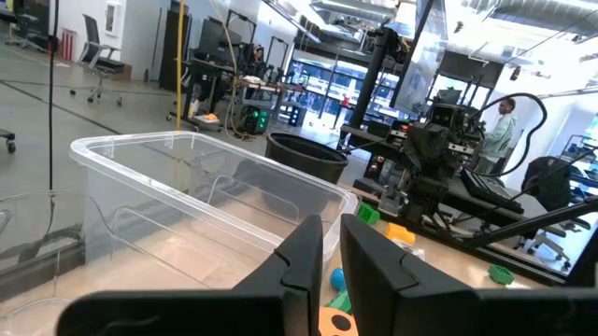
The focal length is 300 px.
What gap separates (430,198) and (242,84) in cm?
435.7

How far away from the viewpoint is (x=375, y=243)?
0.079m

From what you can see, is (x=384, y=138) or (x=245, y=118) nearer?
(x=384, y=138)

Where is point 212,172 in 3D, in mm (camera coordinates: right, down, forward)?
(-128, 2, 438)

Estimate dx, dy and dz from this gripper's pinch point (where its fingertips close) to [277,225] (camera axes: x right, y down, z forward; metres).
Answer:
(-0.043, 0.055, 0.301)

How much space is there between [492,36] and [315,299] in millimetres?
5769

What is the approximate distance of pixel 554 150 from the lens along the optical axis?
167.97 inches

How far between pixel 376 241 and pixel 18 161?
2945 mm

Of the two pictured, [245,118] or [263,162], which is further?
[245,118]

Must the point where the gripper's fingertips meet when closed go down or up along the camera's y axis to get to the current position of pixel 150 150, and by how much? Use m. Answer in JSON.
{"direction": "up", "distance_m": 0.045}

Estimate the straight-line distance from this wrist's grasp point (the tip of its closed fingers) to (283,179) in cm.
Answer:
28.7

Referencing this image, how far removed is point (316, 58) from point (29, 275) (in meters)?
5.494

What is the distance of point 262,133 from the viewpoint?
5.182m

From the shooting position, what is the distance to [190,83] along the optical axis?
14.311 feet

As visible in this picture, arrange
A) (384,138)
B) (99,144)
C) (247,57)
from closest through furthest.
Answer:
(99,144), (384,138), (247,57)

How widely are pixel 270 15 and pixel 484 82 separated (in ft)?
12.223

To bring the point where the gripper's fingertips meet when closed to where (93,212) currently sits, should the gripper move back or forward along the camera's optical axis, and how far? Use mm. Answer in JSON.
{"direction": "forward", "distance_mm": 198}

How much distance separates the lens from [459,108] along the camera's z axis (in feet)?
1.880

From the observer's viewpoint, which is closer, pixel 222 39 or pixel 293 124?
pixel 222 39

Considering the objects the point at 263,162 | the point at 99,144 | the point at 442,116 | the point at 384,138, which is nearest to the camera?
the point at 99,144

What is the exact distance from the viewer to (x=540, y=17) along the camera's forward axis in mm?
3490

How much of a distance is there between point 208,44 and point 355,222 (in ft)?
15.495

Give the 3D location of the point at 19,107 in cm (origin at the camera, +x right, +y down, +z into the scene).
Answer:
(-293.9, -66.2, 313.1)

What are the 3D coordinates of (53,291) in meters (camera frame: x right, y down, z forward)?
(-0.239, 0.116, 0.288)

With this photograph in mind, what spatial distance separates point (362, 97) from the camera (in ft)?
3.959

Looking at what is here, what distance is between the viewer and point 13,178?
1949 mm

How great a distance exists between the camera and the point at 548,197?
9.941 feet
